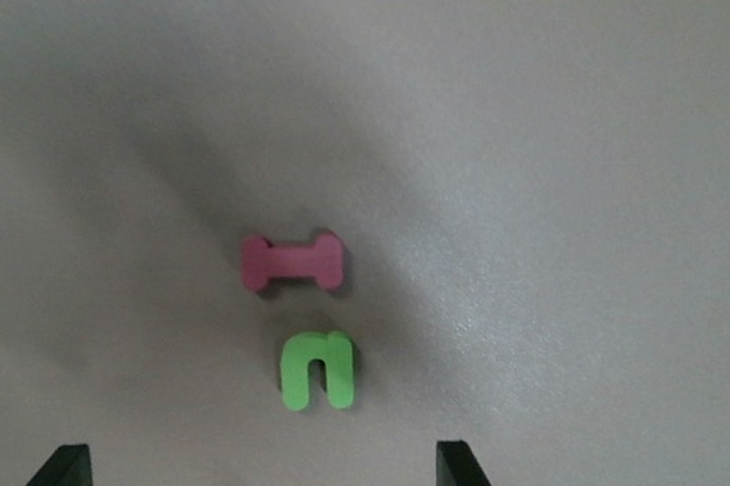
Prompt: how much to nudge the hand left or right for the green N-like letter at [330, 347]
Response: 19 mm to the right

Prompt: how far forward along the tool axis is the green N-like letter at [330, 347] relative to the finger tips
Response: 31 mm

